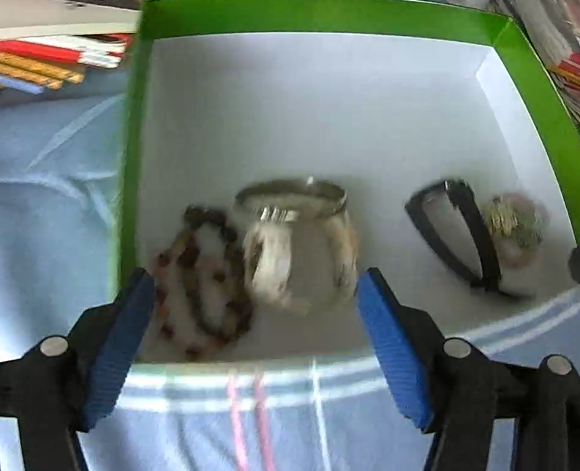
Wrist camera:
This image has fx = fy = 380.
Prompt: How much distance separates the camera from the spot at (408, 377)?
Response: 0.077 m.

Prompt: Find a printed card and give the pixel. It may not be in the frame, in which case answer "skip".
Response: skip

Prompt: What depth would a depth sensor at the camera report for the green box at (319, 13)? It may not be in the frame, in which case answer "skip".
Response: 0.213 m.

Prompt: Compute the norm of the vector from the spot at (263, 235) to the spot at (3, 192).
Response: 0.184 m.

